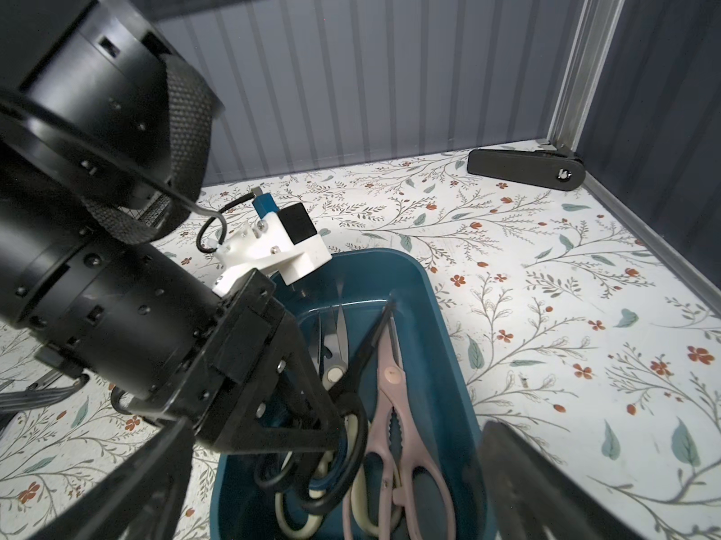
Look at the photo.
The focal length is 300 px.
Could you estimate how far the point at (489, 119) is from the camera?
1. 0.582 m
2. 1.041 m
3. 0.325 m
1
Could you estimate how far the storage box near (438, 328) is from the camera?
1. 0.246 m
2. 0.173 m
1
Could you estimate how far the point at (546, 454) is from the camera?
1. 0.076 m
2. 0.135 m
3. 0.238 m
3
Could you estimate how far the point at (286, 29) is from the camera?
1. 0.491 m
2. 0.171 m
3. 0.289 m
1
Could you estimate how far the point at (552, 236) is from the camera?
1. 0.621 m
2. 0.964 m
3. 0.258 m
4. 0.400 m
4
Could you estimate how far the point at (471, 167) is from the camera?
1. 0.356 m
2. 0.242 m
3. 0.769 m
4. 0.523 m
4
